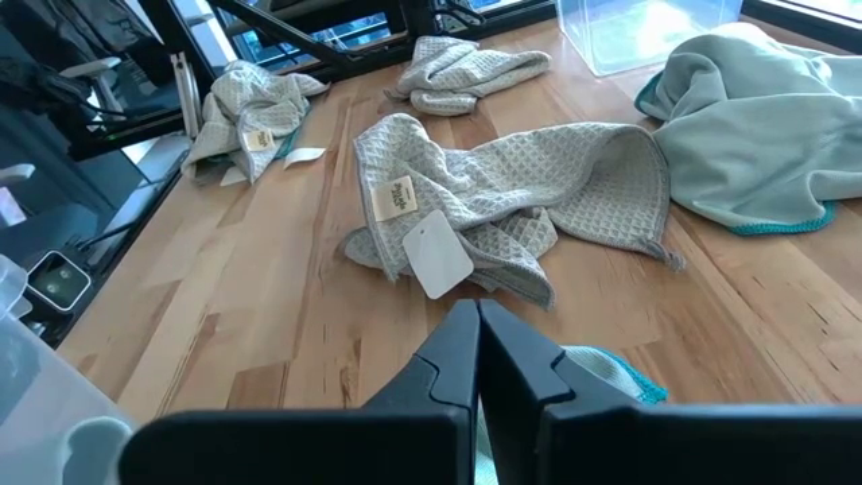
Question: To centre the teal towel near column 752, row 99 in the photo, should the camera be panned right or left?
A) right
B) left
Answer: A

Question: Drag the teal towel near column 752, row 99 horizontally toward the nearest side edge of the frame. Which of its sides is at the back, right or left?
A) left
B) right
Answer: A

